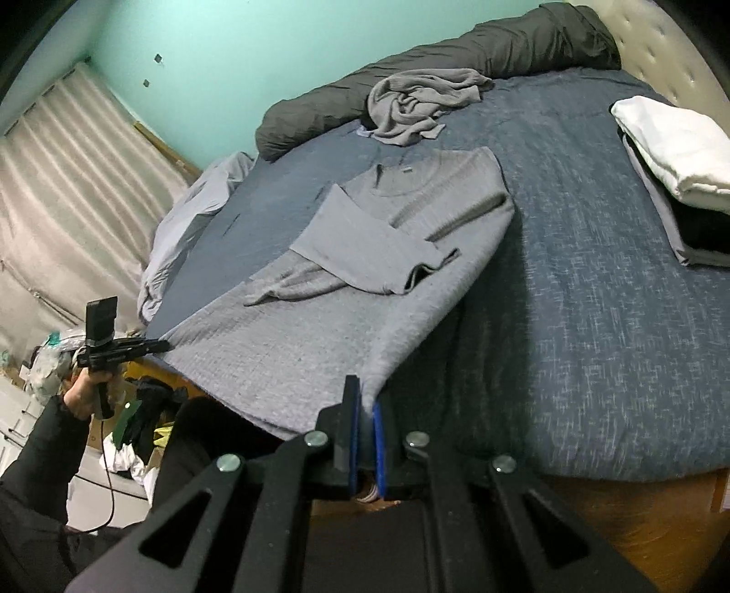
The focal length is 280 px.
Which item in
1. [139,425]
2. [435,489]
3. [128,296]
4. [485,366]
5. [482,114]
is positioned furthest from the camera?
[128,296]

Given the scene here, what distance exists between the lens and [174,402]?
4.214ft

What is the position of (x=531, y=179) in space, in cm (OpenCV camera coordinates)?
(29.6, -23.9, 39.2)

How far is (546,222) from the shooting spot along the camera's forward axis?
1.102 ft

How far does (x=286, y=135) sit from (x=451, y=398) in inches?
52.72

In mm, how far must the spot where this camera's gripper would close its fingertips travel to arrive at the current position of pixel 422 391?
202

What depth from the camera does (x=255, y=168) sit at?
1.396m

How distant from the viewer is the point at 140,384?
3.972 feet

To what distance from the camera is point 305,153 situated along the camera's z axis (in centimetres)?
106.0

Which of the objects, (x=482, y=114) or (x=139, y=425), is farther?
(x=139, y=425)

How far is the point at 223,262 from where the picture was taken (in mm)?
877

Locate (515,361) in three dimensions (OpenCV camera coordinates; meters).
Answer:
(0.163, 0.052, 0.269)

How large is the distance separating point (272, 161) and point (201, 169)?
1008 mm

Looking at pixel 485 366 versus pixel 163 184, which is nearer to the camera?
pixel 485 366

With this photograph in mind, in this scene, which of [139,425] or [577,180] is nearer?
[577,180]

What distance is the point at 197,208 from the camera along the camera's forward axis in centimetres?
128.6

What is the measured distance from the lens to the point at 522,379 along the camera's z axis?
0.255 metres

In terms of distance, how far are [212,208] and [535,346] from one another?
5.057 feet

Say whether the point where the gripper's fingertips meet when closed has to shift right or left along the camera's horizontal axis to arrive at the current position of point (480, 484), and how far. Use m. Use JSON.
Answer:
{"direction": "right", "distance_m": 0.032}

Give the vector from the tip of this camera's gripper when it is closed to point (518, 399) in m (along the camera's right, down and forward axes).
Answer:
(0.156, 0.051, 0.117)

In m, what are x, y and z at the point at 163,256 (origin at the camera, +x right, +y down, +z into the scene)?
(-0.989, -0.278, 1.094)

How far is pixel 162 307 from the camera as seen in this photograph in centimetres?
99.9

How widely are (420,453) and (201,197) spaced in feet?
5.964

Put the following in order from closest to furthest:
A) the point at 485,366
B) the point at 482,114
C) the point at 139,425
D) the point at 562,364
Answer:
the point at 562,364 < the point at 485,366 < the point at 482,114 < the point at 139,425

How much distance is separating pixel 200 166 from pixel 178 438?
2134 millimetres

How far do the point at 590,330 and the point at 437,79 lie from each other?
3.099 feet

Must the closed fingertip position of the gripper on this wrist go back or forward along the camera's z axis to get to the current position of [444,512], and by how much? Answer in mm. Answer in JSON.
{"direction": "back", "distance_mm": 78}
